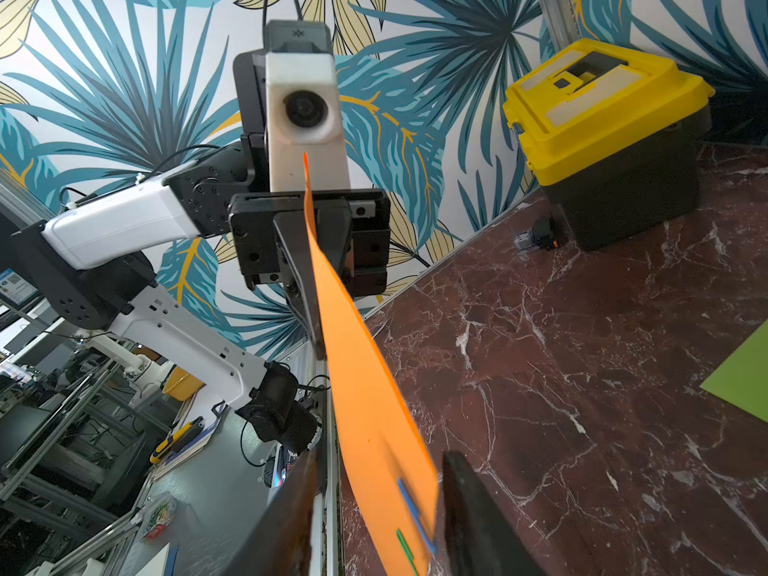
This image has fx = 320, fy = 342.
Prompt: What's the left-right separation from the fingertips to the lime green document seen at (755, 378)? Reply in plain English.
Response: With respect to the gripper tips, the lateral displacement of the lime green document seen at (755, 378) is 0.321 metres right.

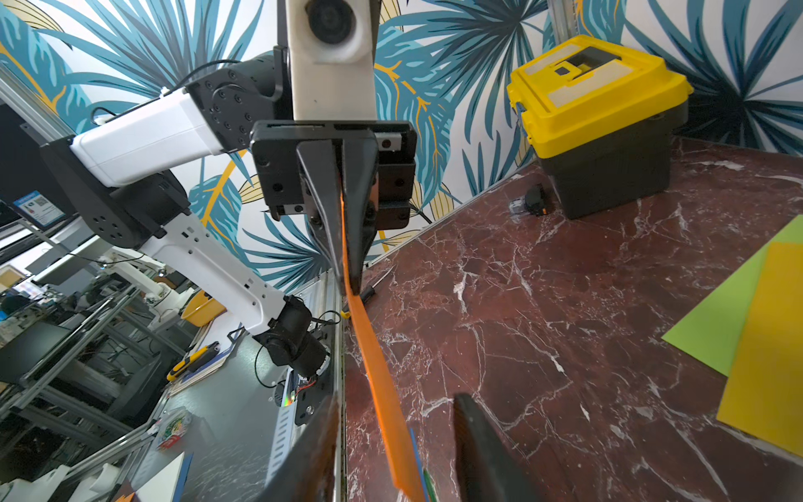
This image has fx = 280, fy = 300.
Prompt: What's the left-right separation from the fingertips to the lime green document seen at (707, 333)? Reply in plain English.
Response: With respect to the gripper tips, the lateral displacement of the lime green document seen at (707, 333) is 0.318 metres right.

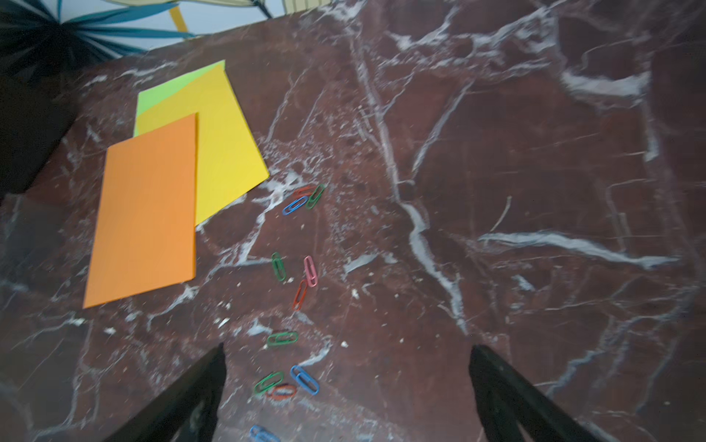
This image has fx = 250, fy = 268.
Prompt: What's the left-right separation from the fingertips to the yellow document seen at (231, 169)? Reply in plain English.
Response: With respect to the gripper tips, the lateral displacement of the yellow document seen at (231, 169) is 0.141 metres left.

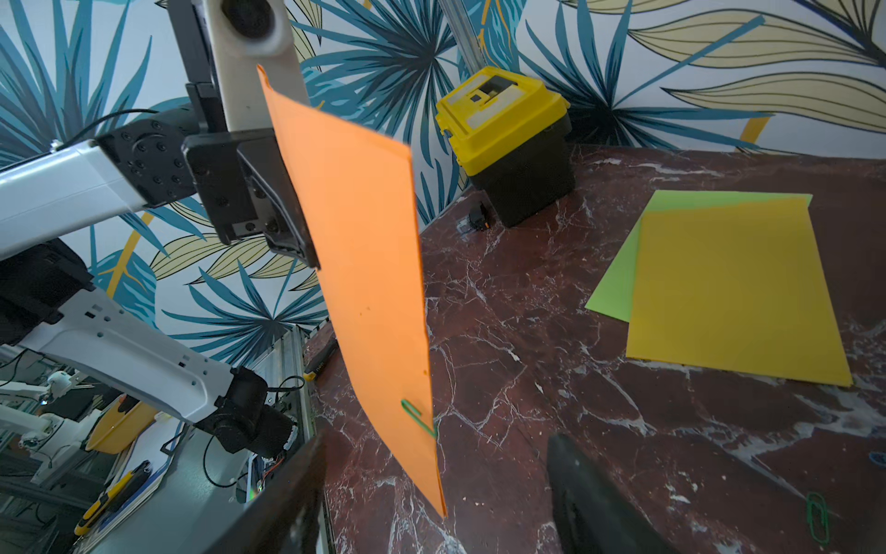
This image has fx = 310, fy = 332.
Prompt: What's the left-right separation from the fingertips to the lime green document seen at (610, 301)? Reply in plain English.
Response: With respect to the gripper tips, the lateral displacement of the lime green document seen at (610, 301) is 0.214 metres right.

